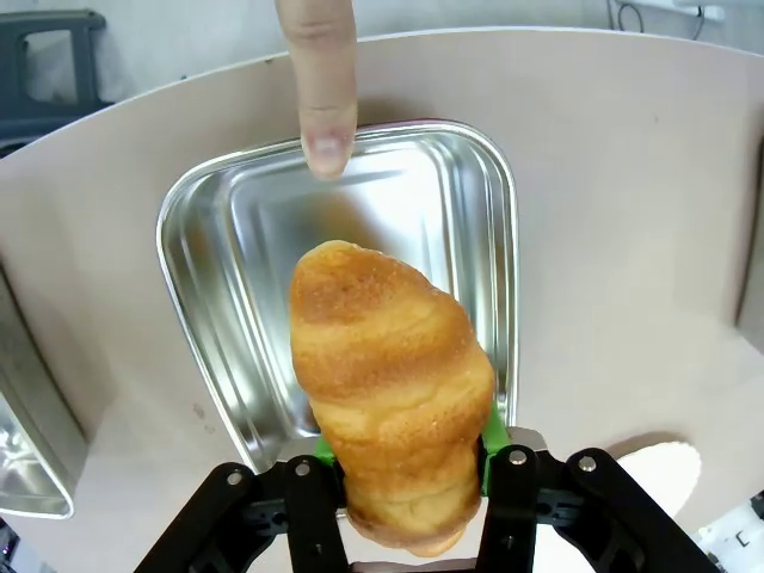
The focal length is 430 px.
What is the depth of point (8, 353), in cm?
17.3
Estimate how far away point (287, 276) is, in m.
0.203
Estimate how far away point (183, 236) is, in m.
0.148
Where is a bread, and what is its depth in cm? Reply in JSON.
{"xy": [394, 369], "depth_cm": 10.4}
